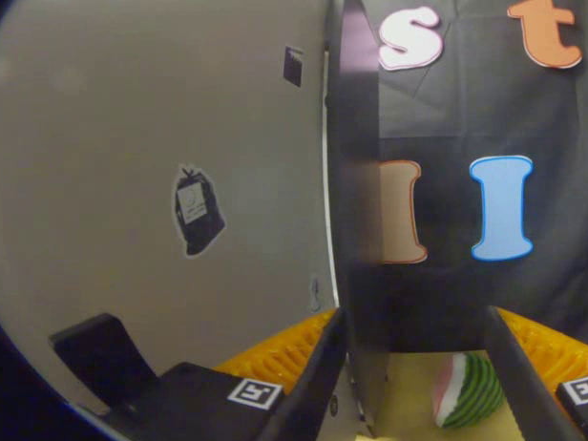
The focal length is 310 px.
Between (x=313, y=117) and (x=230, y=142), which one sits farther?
(x=313, y=117)

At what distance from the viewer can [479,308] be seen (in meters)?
0.732

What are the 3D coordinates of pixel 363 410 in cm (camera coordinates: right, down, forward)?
(7.8, 40.5, 47.3)

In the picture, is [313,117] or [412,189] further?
[412,189]

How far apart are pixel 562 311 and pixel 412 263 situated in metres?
0.478

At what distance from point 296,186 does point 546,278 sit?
733mm

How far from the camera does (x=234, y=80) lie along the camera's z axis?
0.204m

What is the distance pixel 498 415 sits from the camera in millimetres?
456

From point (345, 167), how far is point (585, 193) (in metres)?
0.608

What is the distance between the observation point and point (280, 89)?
0.856 ft

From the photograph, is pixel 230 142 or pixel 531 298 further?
pixel 531 298

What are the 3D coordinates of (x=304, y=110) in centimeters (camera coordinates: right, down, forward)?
(0.5, -12.9, 31.1)

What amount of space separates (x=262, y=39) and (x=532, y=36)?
70.6 cm

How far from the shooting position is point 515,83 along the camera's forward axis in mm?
524

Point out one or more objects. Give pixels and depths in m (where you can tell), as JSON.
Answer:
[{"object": "small dark square", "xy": [294, 67], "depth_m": 0.276}, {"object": "black sticker", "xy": [196, 209]}]

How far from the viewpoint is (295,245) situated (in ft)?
1.013

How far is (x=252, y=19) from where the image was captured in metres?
0.201

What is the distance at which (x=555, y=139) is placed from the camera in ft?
1.685
